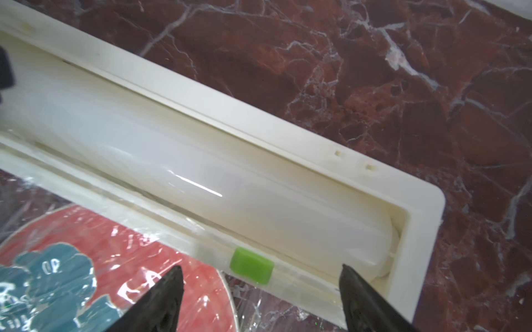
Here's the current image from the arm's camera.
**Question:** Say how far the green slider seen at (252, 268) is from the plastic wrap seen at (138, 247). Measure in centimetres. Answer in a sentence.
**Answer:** The straight-line distance between the green slider seen at (252, 268) and the plastic wrap seen at (138, 247) is 12.1 centimetres.

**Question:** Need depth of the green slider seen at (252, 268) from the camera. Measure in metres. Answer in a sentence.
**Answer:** From the lens, the green slider seen at (252, 268) is about 0.101 metres away.

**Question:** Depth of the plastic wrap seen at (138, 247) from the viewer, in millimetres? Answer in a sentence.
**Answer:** From the viewpoint of this photo, the plastic wrap seen at (138, 247) is 164 millimetres away.

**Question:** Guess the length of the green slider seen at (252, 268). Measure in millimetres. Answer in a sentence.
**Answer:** The actual length of the green slider seen at (252, 268) is close to 23 millimetres.

